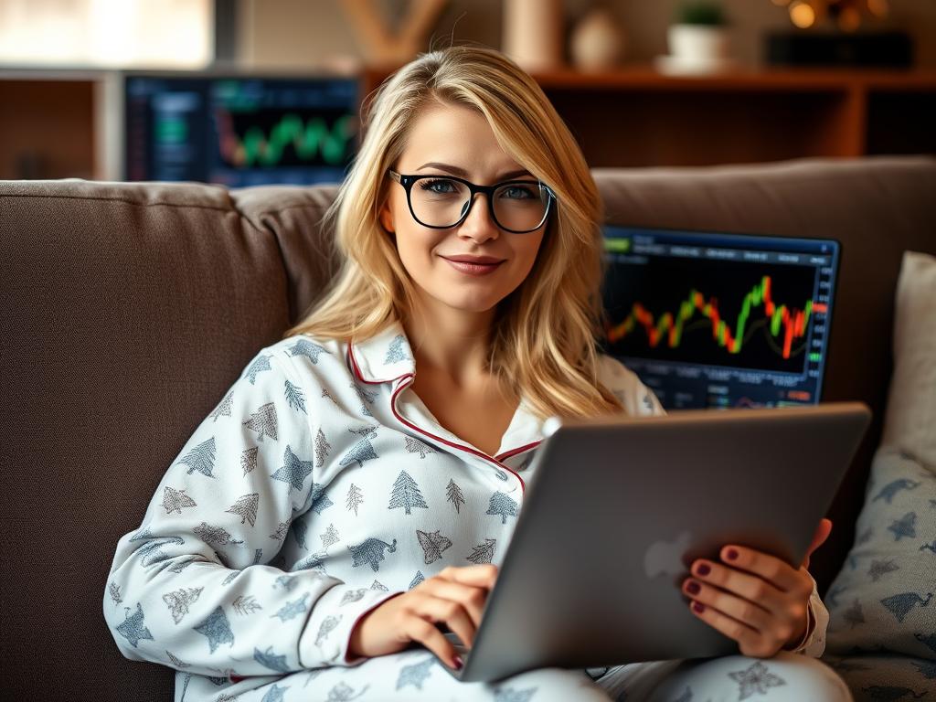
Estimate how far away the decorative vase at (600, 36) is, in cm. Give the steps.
Edge pixels: (597, 8), (597, 71)
True span ≈ 19.0 cm
Span in pixels = 71 - 8 = 63 px
Focal length ≈ 1130 px
Depth = focal length × true span / span in pixels = 1130 × 19.0 / 63 = 340.8 cm
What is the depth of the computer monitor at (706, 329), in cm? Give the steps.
Edge pixels: (604, 318), (832, 318)
True span ≈ 33.4 cm
Span in pixels = 832 - 604 = 228 px
Depth = focal length × true span / span in pixels = 1130 × 33.4 / 228 = 165.5 cm
